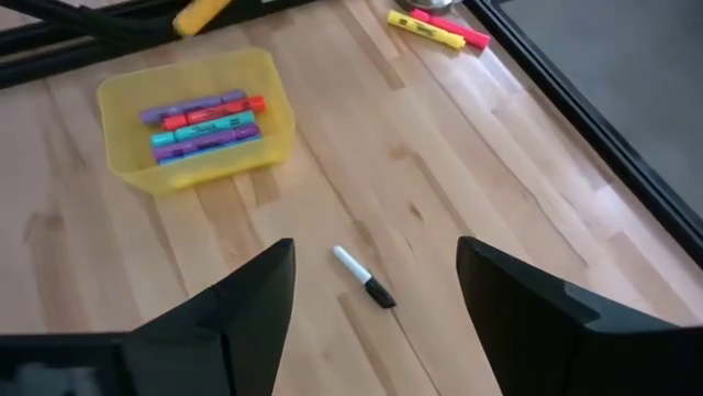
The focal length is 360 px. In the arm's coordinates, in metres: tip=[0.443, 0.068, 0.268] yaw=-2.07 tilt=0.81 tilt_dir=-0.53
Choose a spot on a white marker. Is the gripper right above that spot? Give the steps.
White marker: at (377, 292)
Going straight down, the gripper lands at: (351, 335)
Gap right in the image ~ 0.027 m
Gap up in the image ~ 0.041 m
Image right, in the arm's axes = (cos(yaw), sin(yaw)) = (cos(-2.07), sin(-2.07)) = (-0.479, -0.878)
Image up, in the arm's axes = (-sin(yaw), cos(yaw)) = (0.878, -0.479)
Move = gap right * image right + gap up * image up = 0.027 * (-0.479, -0.878) + 0.041 * (0.878, -0.479) = (0.023, -0.043) m
New position = tip + move = (0.443, 0.068) + (0.023, -0.043) = (0.466, 0.025) m
Length of the move = sqrt(0.023**2 + (-0.043)**2) = 0.049 m
Lined up (within 0.02 m)? 0.049 >= 0.02, so no
